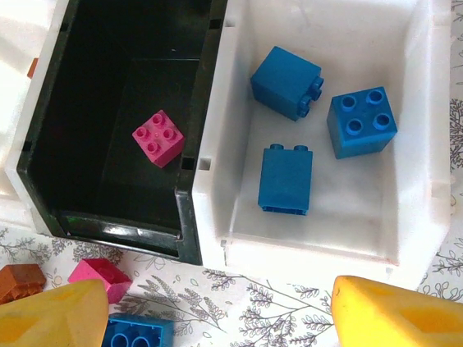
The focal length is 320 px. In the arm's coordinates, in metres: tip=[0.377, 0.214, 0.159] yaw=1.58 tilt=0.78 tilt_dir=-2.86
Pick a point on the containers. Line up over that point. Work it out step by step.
Containers: at (304, 258)
Spot straight below the gripper: (269, 280)
Error right in the picture ≈ 0.025 m
Error up in the picture ≈ 0.013 m
Picture right, in the arm's axes = (cos(yaw), sin(yaw)) = (cos(1.58), sin(1.58)) = (-0.009, 1.000)
Picture up, in the arm's axes = (-sin(yaw), cos(yaw)) = (-1.000, -0.009)
Move = error right * picture right + error up * picture up = 0.025 * (-0.009, 1.000) + 0.013 * (-1.000, -0.009) = (-0.013, 0.025) m
Target = tip + move = (0.377, 0.214) + (-0.013, 0.025) = (0.364, 0.239) m
Length of the move = sqrt((-0.013)^2 + 0.025^2) = 0.028 m
Lined up before the move (within 0.02 m)? 0.028 >= 0.02, so no
